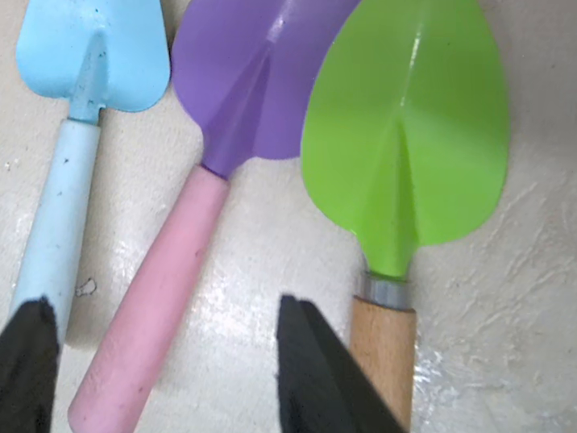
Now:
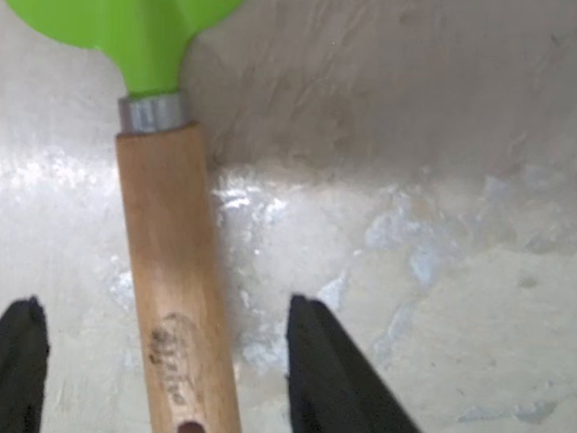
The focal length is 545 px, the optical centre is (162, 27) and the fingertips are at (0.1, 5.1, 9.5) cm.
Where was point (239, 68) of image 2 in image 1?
[448, 280]
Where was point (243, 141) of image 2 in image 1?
[438, 334]
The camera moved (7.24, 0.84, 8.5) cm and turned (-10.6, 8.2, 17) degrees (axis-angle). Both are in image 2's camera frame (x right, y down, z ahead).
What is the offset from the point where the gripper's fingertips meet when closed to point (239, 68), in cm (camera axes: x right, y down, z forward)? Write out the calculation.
Match in image 1: (448, 280)
Lens distortion: small
With the camera's turn undone = (448, 280) rotated by (10.6, -8.2, -17) degrees = (384, 84)
Parallax in x = 384 - 239 = 145 px
Pixels from centre = 384 - 162 = 222 px
Depth = (focal length · move right - pixels from centre · move ahead) / parallax = (545 · 7.24 - 222 · 8.5) / 145 = (3945.8 - 1887) / 145 = 2058.8 / 145 = 14.2 cm
Right of the camera = (x - centre x) · depth / focal length = (239 - 162) · 14.2 / 545 = 2.0 cm
Down from the camera = (y - centre y) · depth / focal length = (68 - 27) · 14.2 / 545 = 1.1 cm
From the fingertips = (right, down, depth) - fingertips = (2.0, 1.1, 14.2) - (0.1, 5.1, 9.5) = (1.9, -4.0, 4.7) cm
Between the fingers? no
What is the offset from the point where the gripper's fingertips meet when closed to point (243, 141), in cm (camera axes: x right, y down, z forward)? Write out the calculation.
Match in image 1: (438, 334)
Lens distortion: small
With the camera's turn undone = (438, 334) rotated by (10.6, -8.2, -17) degrees = (385, 130)
Parallax in x = 385 - 243 = 142 px
Pixels from centre = 385 - 162 = 223 px
Depth = (focal length · move right - pixels from centre · move ahead) / parallax = (545 · 7.24 - 223 · 8.5) / 142 = (3945.8 - 1895.5) / 142 = 2050.3 / 142 = 14.4 cm
Right of the camera ≈ 2.2 cm
Down from the camera ≈ 2.8 cm
From the fingertips = (right, down, depth) - fingertips = (2.2, 2.8, 14.4) - (0.1, 5.1, 9.5) = (2.1, -2.3, 4.9) cm
Between the fingers? no
